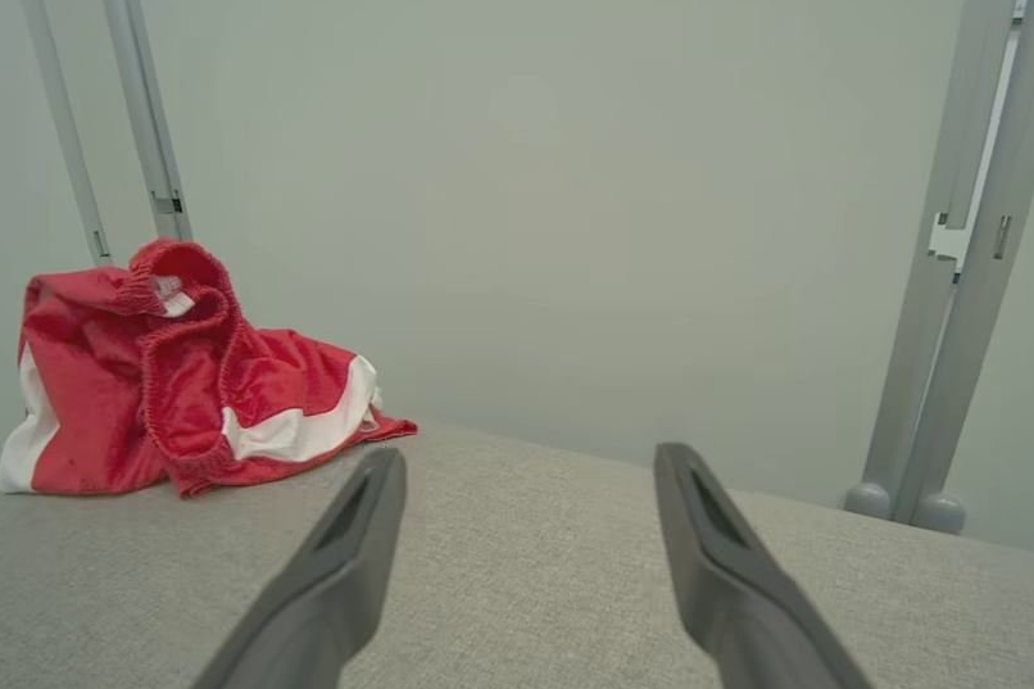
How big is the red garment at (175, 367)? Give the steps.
Real size ≈ 24.0 cm
Edges: (19, 364), (374, 371)
Size in the image = √((374 − 19)² + (371 − 364)²) = 355 px
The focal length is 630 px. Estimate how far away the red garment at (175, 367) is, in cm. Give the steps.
Depth = focal length × real size / size in the image = 630 × 24.0 / 355 = 42.6 cm
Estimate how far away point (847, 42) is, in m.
0.506
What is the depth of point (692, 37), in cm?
55.8
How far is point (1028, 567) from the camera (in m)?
0.329
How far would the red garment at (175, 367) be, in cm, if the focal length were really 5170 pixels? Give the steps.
Depth = focal length × real size / size in the image = 5170 × 24.0 / 355 = 349.5 cm
